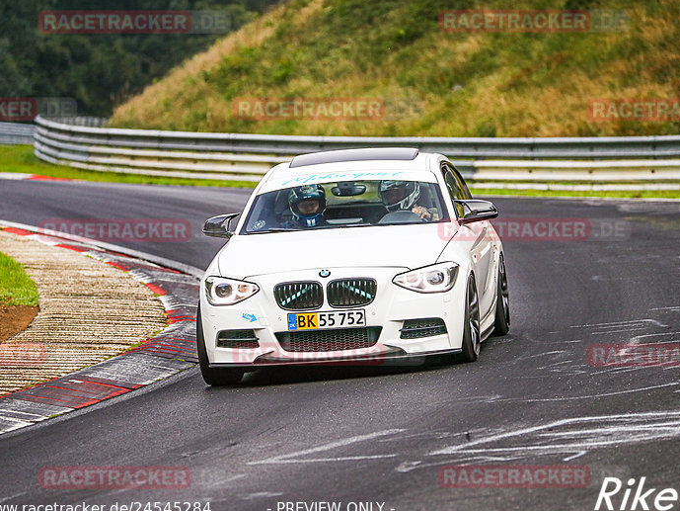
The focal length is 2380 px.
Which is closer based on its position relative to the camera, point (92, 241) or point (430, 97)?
point (92, 241)

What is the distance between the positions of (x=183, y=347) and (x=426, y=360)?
11.7 ft

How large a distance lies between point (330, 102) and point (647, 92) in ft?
61.1

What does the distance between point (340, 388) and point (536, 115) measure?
4199cm

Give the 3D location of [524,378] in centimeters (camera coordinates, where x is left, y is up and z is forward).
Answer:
(-129, -85, 1660)

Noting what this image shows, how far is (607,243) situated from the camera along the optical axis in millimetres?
32171

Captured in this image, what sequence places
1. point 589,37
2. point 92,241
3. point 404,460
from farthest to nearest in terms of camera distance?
point 589,37 > point 92,241 > point 404,460

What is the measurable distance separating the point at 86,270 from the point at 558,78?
35431 millimetres

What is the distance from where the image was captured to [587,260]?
29466mm

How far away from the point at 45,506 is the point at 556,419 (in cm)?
344

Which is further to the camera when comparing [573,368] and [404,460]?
[573,368]

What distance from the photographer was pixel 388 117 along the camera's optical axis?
66316 mm

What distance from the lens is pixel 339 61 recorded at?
79684 millimetres

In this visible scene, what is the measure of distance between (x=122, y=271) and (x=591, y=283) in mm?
6440

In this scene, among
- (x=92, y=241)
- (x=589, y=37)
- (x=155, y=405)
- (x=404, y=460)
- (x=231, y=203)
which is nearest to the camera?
(x=404, y=460)

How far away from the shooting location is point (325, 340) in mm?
17078

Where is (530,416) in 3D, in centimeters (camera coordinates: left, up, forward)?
(-114, -96, 1419)

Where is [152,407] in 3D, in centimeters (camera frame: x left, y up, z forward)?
(131, -106, 1660)

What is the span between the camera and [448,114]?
211 feet

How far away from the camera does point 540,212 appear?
39263 millimetres

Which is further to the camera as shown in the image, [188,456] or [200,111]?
[200,111]

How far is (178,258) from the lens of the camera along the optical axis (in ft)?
106

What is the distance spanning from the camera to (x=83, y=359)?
19.9 metres
